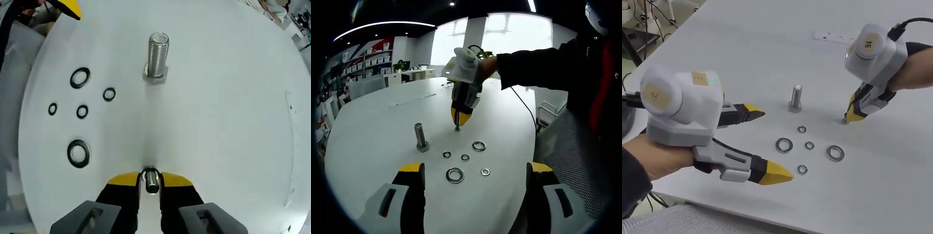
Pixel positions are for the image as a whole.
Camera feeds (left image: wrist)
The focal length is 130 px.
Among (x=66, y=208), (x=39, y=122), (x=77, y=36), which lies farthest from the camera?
(x=77, y=36)

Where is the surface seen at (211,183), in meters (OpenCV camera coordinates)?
(0.072, 0.083, 0.137)

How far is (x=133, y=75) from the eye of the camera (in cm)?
16.0

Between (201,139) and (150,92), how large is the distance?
0.08m

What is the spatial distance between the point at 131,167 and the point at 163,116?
7.1cm

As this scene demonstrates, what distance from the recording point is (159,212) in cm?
12.5

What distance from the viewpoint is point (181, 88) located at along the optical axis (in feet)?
0.53

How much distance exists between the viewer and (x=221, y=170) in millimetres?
141

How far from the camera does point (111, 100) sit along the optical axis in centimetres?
15.1

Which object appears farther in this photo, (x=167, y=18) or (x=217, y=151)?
(x=167, y=18)

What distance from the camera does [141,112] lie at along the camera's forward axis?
15.0 cm

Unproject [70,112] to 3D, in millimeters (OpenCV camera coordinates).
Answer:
(-112, -6, 144)

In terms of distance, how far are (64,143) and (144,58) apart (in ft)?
0.53

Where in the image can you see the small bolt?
(152, 182)

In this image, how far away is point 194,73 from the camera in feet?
0.55

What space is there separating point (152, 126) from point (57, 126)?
0.13 metres

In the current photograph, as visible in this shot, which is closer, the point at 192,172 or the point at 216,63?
the point at 192,172

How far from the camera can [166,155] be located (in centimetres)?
14.2
